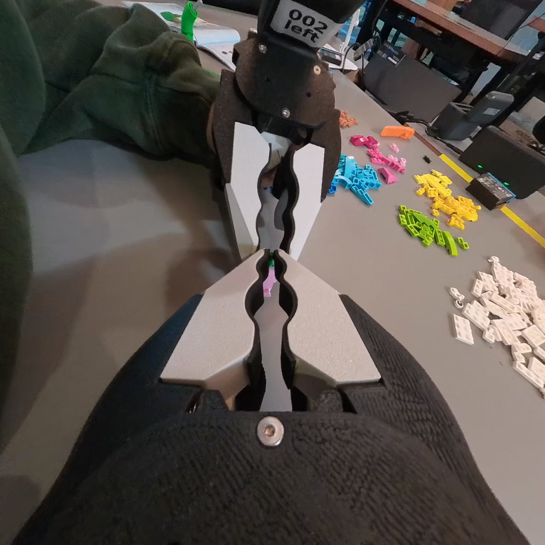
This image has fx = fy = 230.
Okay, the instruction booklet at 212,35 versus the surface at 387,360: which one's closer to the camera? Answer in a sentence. Depth-wise, of the instruction booklet at 212,35 and the surface at 387,360, the nearer is the surface at 387,360.
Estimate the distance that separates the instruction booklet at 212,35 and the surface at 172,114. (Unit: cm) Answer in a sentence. The real-world distance between the instruction booklet at 212,35 and the surface at 172,114 is approximately 39.1 cm.
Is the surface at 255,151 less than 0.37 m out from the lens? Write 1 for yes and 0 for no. 1
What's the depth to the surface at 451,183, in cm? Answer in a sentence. From the viewpoint of this photo, the surface at 451,183 is 36.0 cm away.
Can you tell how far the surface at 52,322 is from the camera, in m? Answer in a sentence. The range from the camera to the surface at 52,322 is 0.139 m.
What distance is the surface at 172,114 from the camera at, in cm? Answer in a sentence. The surface at 172,114 has a depth from the camera of 20.2 cm.
